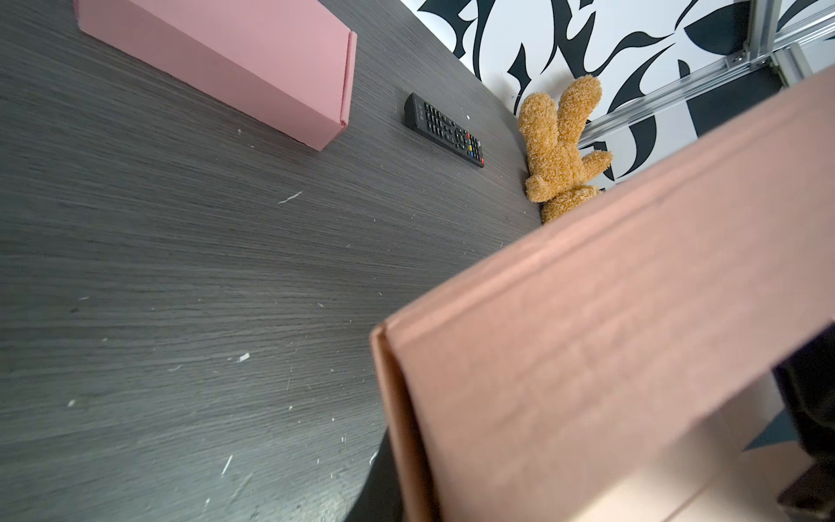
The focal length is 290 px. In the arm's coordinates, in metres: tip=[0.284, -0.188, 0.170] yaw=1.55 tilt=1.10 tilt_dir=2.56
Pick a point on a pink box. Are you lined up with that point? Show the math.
Pink box: pixel (268, 55)
Spot straight below the gripper: (253, 399)
Gap right in the picture ≈ -0.049 m (measured parallel to the ground, though from here the point appears right of the landing spot)
Gap up in the picture ≈ 0.210 m
Picture right, in the arm's axes = (cos(yaw), sin(yaw)) = (cos(1.55), sin(1.55)) = (0.021, 1.000)
Picture up, in the arm's axes = (-sin(yaw), cos(yaw)) = (-1.000, 0.021)
Move = gap right × picture right + gap up × picture up = -0.049 × (0.021, 1.000) + 0.210 × (-1.000, 0.021) = (-0.211, -0.045) m
Goal = tip + move = (0.284, -0.188) + (-0.211, -0.045) = (0.073, -0.233) m
Distance to move = √((-0.211)² + (-0.045)²) = 0.216 m
Lined up (within 0.02 m)? 0.216 ≥ 0.02, so no
